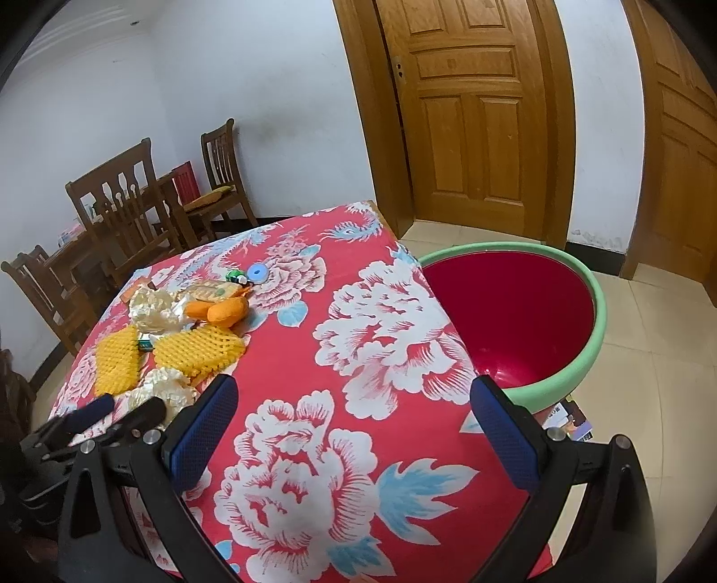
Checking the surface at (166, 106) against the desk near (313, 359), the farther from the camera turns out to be the surface at (166, 106).
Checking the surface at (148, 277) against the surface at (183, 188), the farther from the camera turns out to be the surface at (183, 188).
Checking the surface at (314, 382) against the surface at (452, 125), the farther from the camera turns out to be the surface at (452, 125).
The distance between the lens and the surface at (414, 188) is 1.51 metres.
